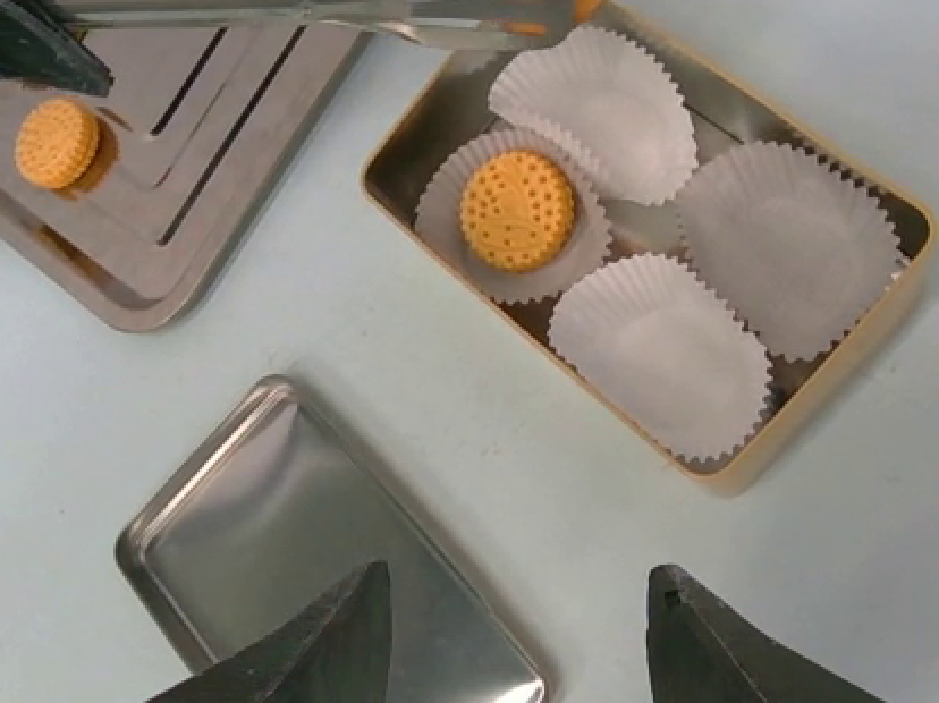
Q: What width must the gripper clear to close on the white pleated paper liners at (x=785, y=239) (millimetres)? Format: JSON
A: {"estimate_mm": 58}
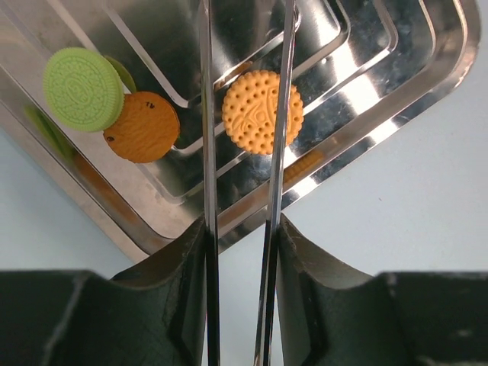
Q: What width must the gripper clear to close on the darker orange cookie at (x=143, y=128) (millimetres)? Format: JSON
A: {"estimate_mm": 34}
